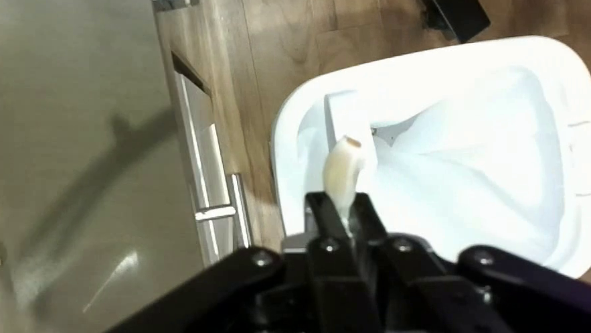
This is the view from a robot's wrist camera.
What's the depth of the spot at <460, 114> in this frame? (in m) Round it. Answer in a sentence. The depth is 0.78 metres.
Is the distance from the camera to the spot at <559, 94> smaller than the distance from the camera to the spot at <438, 32>? True or false? True
Which one is closer to the lens, the spot at <237, 188> or the spot at <93, 213>, in this image? Answer in a sentence. The spot at <93, 213> sits closer.
Which is nearer to the camera, would you say: the spot at <493, 294> or the spot at <133, 19>? Answer in a sentence. The spot at <493, 294> is in front.
how far is the spot at <493, 294> from the spot at <559, 94> in real life
(in m) Round it. Answer in a sentence. My estimate is 0.58 metres.
